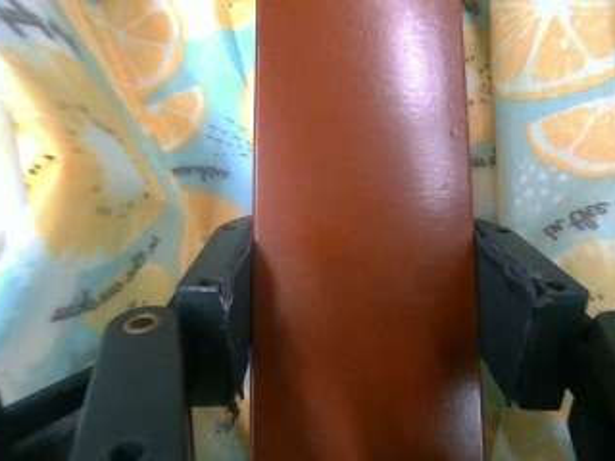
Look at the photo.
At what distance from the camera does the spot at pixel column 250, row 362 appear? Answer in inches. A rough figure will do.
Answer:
3
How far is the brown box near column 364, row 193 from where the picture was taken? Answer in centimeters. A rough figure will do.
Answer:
8
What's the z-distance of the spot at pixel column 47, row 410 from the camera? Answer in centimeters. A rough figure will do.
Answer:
6
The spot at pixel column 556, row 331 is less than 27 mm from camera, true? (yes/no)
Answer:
No.
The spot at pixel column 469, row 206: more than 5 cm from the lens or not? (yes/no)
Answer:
Yes.
